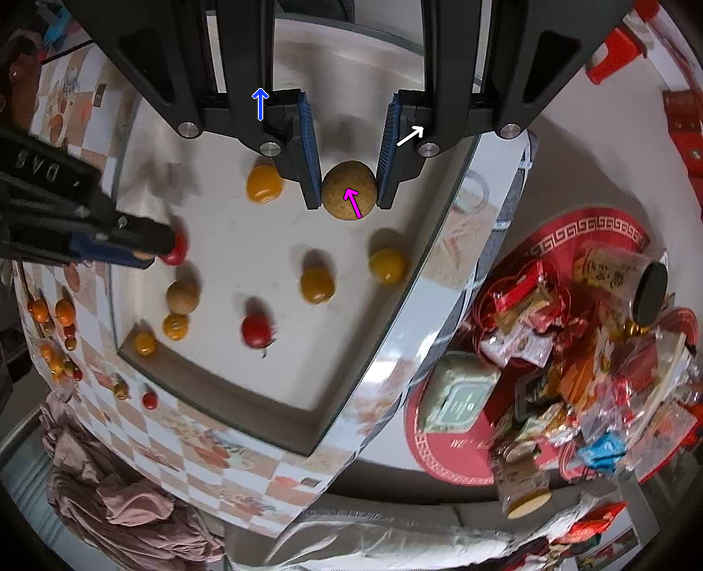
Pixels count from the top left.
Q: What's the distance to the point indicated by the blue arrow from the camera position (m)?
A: 0.054m.
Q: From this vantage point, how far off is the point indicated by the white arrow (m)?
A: 0.074m.
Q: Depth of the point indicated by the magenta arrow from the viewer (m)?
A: 0.108m.
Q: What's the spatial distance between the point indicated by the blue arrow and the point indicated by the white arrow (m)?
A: 0.049m.
